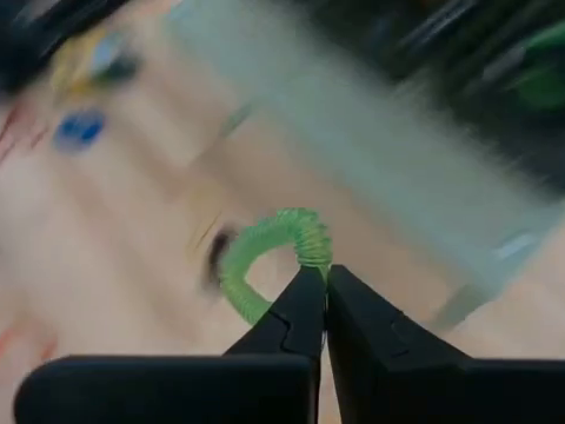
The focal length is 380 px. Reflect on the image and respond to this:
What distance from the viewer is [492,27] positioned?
0.711 ft

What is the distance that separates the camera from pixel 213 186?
423 millimetres

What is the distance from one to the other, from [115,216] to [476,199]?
15.02 inches

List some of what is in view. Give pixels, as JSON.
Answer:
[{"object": "green rubber band", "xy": [266, 245]}]

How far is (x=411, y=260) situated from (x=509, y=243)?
89mm

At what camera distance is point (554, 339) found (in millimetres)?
302

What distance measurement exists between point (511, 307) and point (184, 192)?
341 mm

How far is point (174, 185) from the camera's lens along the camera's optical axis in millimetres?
433

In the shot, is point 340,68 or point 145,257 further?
point 340,68

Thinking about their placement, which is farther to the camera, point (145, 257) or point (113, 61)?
point (113, 61)

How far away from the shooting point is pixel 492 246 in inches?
13.42

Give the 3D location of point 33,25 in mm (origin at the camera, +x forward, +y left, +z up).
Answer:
(561, 363, 272)

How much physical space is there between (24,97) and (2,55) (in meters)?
0.060

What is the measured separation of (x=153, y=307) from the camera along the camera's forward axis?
381 millimetres

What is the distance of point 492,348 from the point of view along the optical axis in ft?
1.012

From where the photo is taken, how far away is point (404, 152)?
0.395 m

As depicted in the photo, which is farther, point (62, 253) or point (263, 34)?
point (263, 34)

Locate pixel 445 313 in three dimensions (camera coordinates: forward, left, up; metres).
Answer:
(0.326, -0.142, -0.089)
